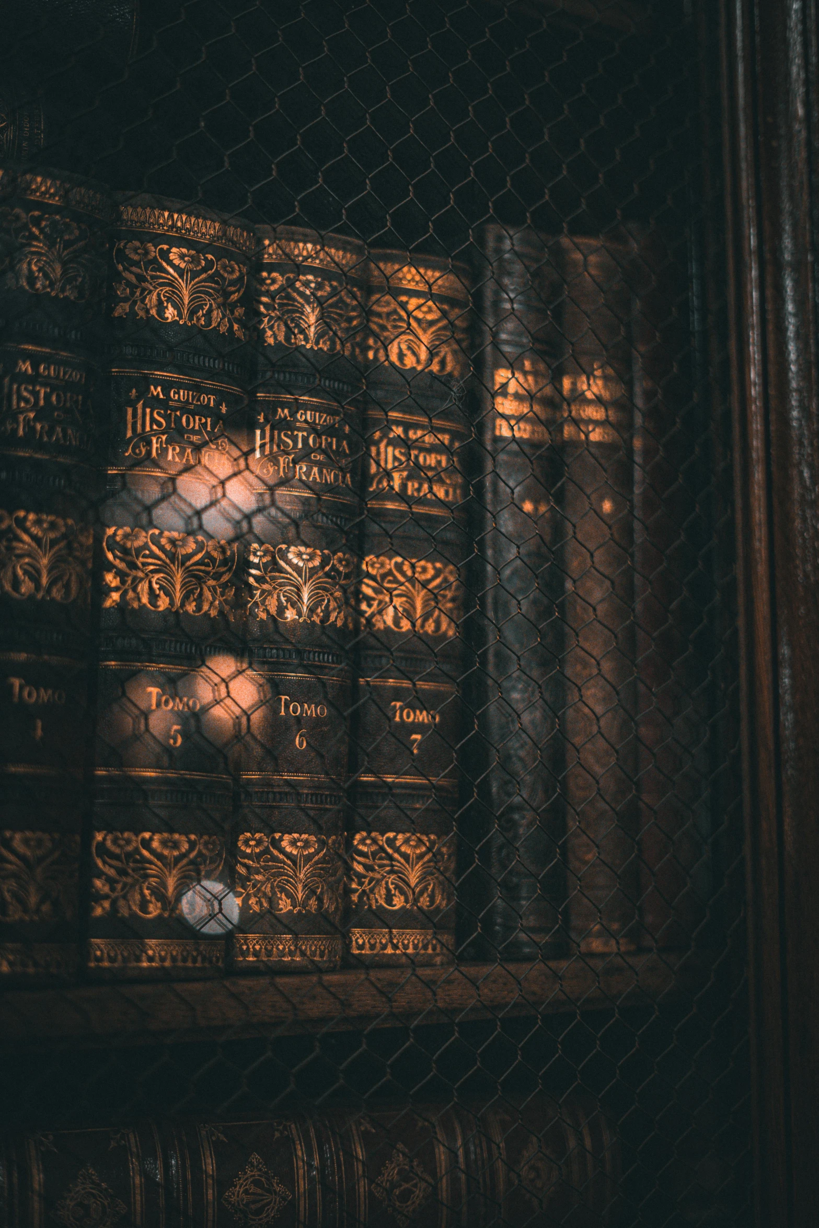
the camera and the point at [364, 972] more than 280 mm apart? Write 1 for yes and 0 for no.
1
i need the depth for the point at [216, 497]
547 mm
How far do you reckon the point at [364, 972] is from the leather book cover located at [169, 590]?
143 mm
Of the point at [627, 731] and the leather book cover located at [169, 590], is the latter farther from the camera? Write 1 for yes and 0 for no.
0
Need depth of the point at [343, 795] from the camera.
560 mm
